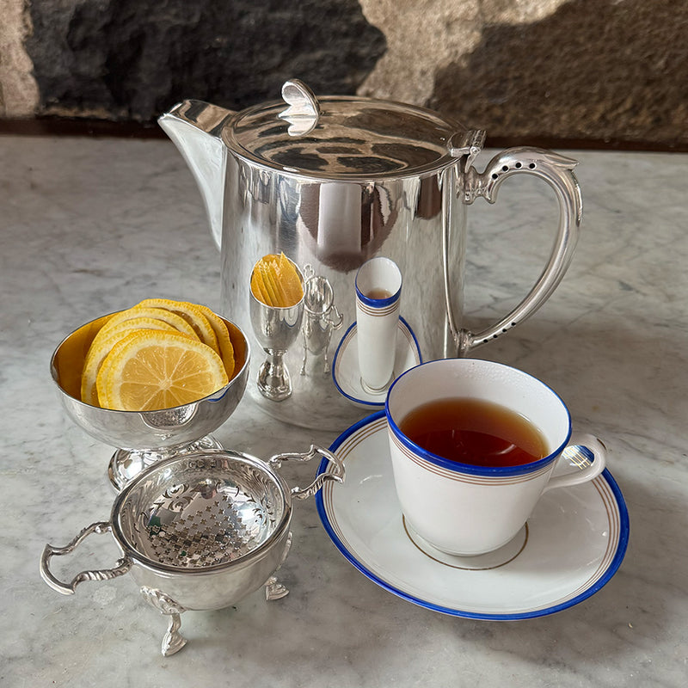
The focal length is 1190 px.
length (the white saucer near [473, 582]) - 131 millimetres
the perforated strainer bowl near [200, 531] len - 130 millimetres
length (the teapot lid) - 123 millimetres
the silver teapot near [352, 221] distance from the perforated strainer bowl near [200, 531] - 155 millimetres
